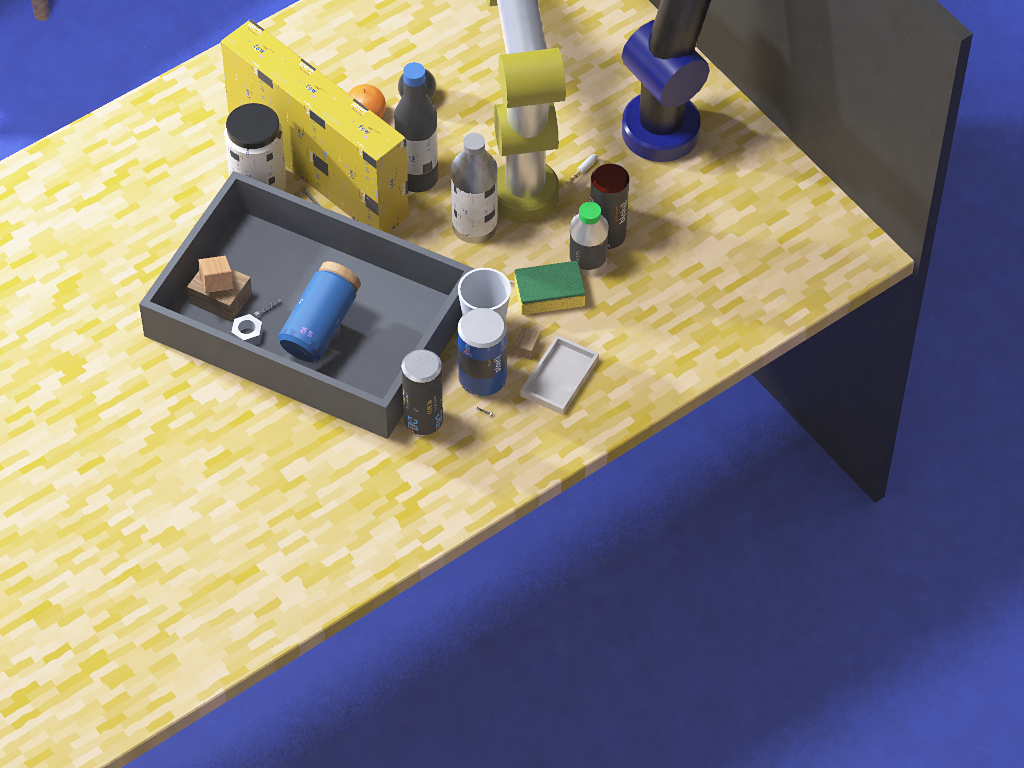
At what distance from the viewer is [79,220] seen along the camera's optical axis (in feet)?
14.506

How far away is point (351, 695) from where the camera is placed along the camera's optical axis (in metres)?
4.688

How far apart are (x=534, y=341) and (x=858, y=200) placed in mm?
528

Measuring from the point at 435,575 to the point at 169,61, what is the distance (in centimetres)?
114.2

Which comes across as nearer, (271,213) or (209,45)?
(271,213)

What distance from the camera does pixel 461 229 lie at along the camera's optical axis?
4.385 metres

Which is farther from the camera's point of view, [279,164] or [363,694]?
[363,694]

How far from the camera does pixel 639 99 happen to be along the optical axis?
450.9 cm

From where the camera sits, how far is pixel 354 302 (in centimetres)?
433.8

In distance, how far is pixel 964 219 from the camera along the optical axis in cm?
521.2

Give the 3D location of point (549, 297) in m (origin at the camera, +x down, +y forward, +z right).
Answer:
(-0.119, 4.308, 0.052)

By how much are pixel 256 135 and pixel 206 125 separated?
0.213m

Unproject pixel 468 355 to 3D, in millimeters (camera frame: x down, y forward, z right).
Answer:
(-38, 4178, -58)

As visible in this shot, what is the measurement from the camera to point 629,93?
4.561 m

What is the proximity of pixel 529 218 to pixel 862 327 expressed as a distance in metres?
0.559

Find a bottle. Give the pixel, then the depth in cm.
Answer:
(418, 129), 434.0 cm

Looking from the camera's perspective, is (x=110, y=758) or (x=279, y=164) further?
(x=279, y=164)

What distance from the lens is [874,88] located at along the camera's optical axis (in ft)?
13.902
